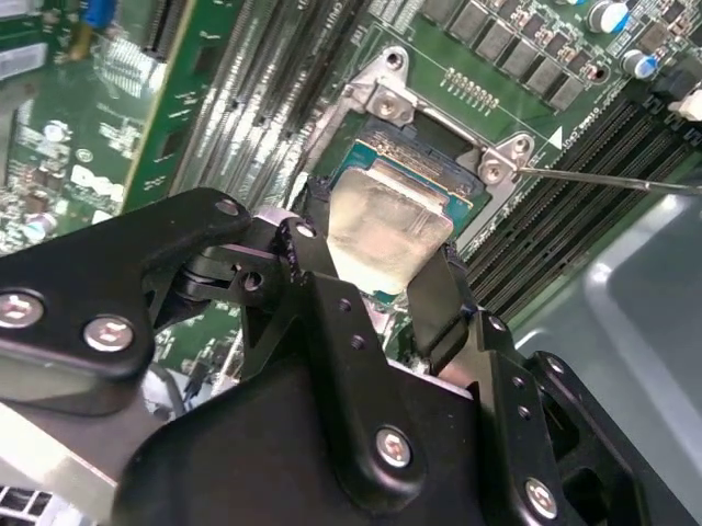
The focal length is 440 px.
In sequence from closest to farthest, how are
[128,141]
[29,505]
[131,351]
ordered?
[131,351] < [128,141] < [29,505]

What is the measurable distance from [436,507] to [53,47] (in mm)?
147

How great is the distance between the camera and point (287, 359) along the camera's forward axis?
0.260 ft

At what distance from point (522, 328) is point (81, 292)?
0.19 metres

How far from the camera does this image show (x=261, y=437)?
6.1 centimetres

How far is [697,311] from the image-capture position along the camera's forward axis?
0.14m

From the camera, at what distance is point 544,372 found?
4.27 inches

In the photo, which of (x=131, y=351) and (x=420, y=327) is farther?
(x=420, y=327)

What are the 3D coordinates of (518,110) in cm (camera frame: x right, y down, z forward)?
(5.9, -5.3, 15.1)

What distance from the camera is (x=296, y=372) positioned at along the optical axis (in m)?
0.07

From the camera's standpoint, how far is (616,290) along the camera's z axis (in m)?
0.17

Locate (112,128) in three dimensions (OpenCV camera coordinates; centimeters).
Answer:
(-8.6, -4.8, 15.7)

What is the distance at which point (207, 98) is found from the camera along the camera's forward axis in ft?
0.48

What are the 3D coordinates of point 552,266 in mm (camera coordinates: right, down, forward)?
(88, 3, 187)

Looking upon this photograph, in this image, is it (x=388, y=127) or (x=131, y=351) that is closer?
(x=131, y=351)

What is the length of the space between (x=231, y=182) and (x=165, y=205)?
7.7cm

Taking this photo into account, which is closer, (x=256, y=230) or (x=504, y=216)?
(x=256, y=230)

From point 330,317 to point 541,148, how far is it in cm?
11.9

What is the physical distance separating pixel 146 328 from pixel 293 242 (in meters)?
0.05

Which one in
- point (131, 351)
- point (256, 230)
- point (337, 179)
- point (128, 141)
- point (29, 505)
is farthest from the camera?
point (29, 505)

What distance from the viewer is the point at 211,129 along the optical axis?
6.07 inches

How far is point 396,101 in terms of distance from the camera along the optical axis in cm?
14.4

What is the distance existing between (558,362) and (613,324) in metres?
0.07
